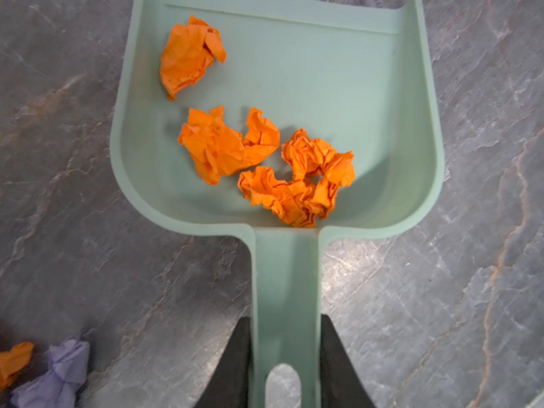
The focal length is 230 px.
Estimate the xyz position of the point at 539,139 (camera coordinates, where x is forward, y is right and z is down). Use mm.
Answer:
(145, 176, -39)

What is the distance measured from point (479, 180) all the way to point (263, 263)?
0.490 feet

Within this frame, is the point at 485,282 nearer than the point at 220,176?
No

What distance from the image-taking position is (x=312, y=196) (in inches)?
4.19

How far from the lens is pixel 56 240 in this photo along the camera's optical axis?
0.120m

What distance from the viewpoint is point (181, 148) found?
11.9 cm

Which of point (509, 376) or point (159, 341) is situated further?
point (509, 376)

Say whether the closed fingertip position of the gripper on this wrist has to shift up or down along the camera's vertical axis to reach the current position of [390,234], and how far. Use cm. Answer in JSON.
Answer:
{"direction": "up", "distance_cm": 3.8}

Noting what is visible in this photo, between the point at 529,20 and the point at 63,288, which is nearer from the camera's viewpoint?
the point at 63,288

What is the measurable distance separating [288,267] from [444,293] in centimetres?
11.9

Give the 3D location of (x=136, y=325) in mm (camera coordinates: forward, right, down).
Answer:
(125, -71, 60)

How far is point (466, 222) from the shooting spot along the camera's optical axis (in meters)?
0.141

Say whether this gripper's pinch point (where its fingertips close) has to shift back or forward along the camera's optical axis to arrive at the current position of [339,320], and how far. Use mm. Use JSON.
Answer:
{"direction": "forward", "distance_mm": 40}

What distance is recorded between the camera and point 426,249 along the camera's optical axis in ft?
0.456

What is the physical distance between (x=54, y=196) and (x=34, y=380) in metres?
0.083

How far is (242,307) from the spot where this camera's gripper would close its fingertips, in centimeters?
3.9

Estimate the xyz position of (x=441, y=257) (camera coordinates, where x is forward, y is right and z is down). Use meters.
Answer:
(0.140, 0.105, 0.031)

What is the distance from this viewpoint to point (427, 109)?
0.352 ft

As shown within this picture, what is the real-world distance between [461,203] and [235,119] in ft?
0.479

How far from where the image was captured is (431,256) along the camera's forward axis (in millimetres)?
139

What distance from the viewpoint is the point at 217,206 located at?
119 mm

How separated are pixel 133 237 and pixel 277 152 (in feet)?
0.286

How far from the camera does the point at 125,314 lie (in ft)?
0.408

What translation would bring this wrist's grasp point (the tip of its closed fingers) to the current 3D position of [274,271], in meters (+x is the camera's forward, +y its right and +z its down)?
(-0.010, -0.001, -0.026)

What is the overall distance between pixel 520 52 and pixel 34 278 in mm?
309
